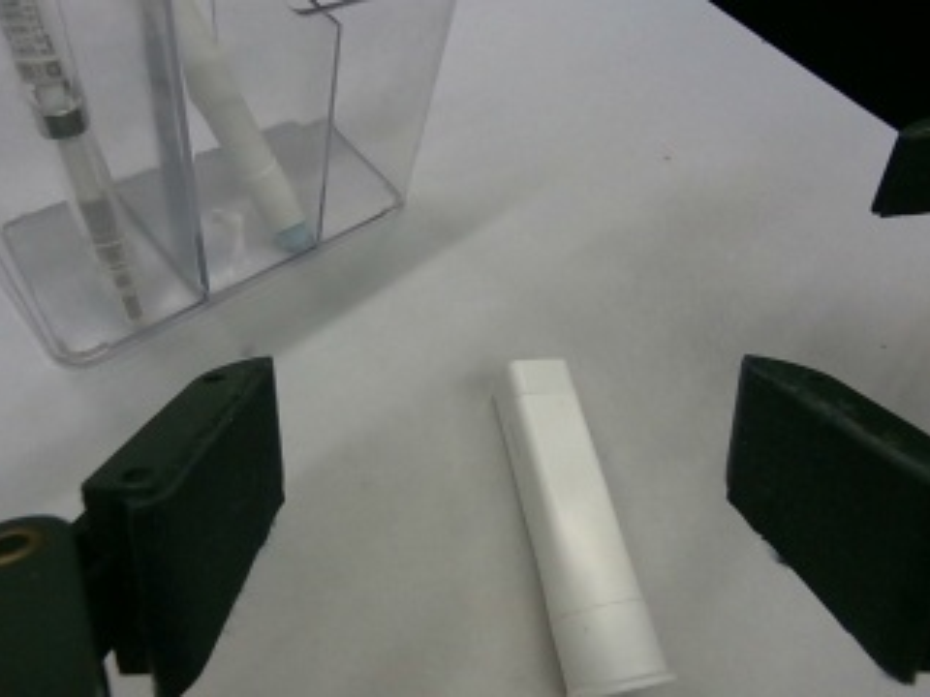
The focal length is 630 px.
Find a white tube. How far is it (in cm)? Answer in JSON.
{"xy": [611, 660], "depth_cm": 14.1}
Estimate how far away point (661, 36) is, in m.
0.358
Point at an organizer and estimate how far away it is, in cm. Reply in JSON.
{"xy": [167, 137], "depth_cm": 13.8}
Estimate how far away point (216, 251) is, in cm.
17.9
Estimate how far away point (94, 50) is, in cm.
11.3
